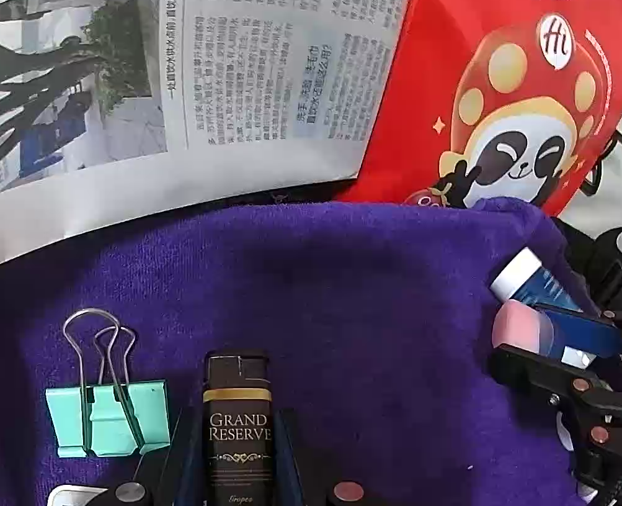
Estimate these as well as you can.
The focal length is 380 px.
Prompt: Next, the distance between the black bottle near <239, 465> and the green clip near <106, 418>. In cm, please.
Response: 4.5 cm.

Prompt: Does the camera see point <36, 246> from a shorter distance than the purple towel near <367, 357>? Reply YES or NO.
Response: YES.

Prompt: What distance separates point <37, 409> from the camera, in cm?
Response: 10.2 cm.

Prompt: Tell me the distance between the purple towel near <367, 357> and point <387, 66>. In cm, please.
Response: 12.5 cm.

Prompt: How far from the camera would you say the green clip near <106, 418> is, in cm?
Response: 9.9 cm.

